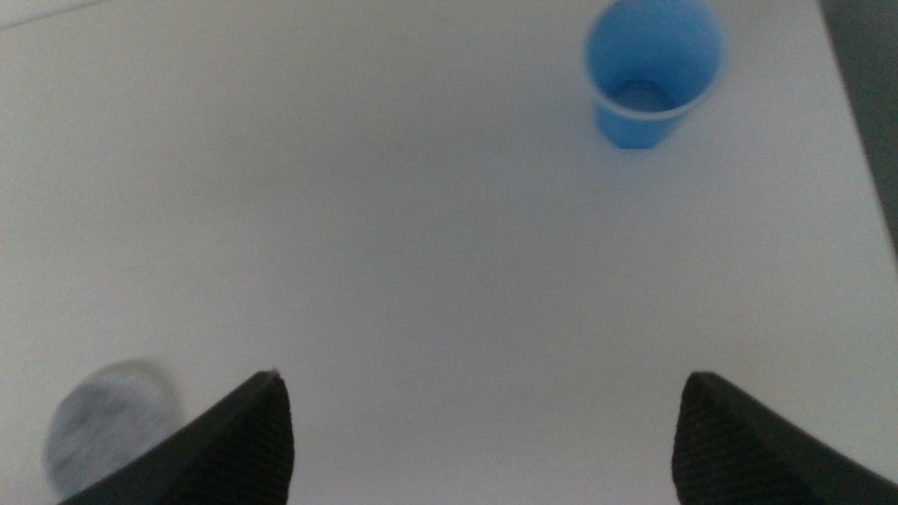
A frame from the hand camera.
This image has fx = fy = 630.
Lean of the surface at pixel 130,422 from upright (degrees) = 89 deg
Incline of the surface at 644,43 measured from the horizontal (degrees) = 89 deg
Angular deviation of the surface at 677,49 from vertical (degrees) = 3 deg
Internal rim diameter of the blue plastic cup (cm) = 5.8 cm
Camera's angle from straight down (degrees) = 17 deg
